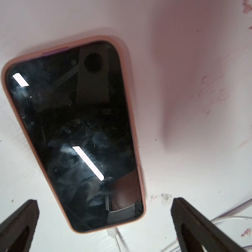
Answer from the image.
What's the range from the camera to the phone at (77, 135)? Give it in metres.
Approx. 0.098 metres.
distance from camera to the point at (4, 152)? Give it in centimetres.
Approx. 9.7 centimetres.
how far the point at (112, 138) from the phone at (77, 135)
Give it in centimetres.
Approx. 2.6 centimetres.
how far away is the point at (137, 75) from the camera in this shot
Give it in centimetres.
Approx. 10.2 centimetres.
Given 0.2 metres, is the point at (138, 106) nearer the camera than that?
Yes.
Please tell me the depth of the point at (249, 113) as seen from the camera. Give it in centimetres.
Approx. 13.8 centimetres.
